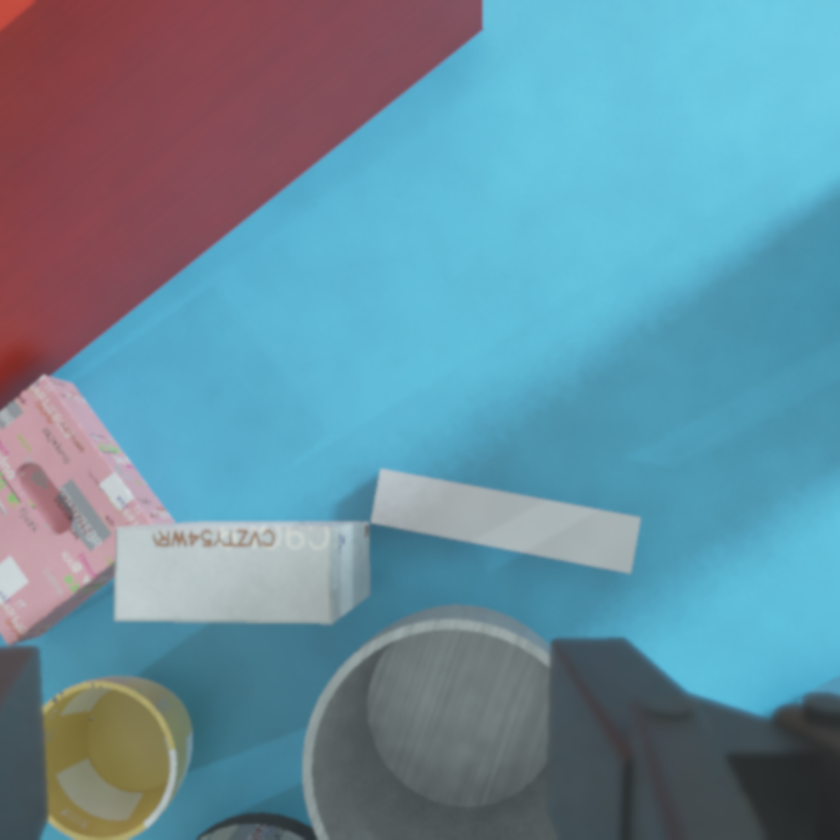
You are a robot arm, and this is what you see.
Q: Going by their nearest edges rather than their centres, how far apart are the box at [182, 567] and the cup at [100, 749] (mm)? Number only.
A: 28
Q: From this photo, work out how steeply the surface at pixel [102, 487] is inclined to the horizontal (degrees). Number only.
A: 0
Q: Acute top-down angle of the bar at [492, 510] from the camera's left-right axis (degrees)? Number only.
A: 10
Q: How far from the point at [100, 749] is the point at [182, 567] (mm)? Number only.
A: 124
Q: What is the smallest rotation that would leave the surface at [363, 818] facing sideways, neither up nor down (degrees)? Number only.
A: 2
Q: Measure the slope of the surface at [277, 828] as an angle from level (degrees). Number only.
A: 90
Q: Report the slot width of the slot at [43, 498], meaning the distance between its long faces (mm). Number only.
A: 12
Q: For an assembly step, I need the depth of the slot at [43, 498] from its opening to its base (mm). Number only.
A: 6
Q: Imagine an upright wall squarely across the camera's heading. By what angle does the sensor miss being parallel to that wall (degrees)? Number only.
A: 85
